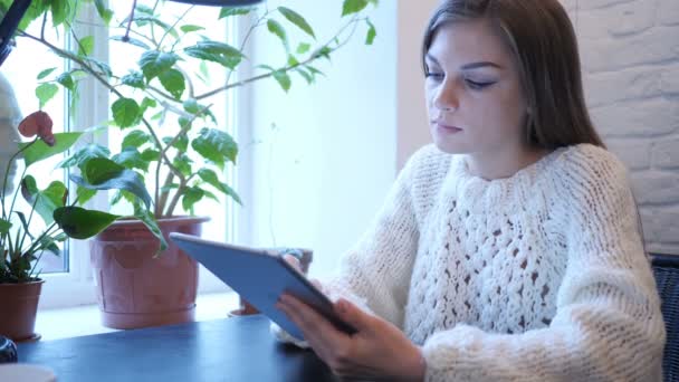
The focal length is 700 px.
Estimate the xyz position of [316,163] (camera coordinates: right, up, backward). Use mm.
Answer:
(-61, 72, -1846)

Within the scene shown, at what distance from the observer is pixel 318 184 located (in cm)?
184

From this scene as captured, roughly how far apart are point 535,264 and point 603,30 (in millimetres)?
702

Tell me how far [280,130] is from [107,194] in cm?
50

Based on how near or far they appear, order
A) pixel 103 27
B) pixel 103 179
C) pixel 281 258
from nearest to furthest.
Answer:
1. pixel 281 258
2. pixel 103 179
3. pixel 103 27

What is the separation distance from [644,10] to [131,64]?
124cm

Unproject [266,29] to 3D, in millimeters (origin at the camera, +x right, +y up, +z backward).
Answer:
(-210, 464, -2008)

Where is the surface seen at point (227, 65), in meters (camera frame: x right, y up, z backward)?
(-0.24, 0.27, -1.49)

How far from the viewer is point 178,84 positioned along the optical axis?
53.8 inches

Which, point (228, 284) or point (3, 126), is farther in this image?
point (3, 126)

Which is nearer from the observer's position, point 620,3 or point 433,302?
point 433,302

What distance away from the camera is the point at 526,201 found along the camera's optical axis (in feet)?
3.28

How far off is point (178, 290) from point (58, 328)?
0.31 meters

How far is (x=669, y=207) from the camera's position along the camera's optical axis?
1.35 m

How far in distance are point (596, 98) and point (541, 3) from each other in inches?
21.5

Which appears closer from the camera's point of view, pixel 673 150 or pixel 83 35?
pixel 673 150

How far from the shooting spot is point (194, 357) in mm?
860

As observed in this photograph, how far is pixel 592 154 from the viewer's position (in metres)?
0.95

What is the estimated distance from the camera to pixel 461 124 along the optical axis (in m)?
0.98

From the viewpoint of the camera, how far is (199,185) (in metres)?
1.83

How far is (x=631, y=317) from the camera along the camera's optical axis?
0.80 meters

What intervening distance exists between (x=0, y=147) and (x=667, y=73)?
127 cm

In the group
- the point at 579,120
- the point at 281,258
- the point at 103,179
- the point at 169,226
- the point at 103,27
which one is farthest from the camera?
the point at 103,27
